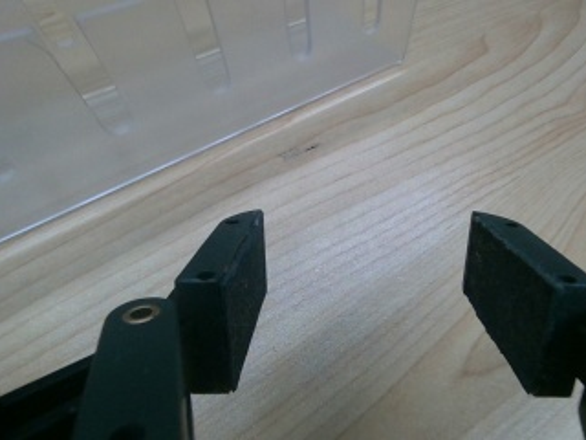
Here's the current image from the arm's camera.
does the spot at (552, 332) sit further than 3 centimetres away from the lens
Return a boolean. true
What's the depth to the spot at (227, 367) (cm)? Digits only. 7.9
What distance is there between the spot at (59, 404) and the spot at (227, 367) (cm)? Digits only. 2.8
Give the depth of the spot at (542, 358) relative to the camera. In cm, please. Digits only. 7.1
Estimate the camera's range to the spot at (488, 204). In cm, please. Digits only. 22.6
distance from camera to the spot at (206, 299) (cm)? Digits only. 7.5
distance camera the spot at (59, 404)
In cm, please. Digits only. 6.9
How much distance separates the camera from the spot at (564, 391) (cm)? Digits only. 7.3
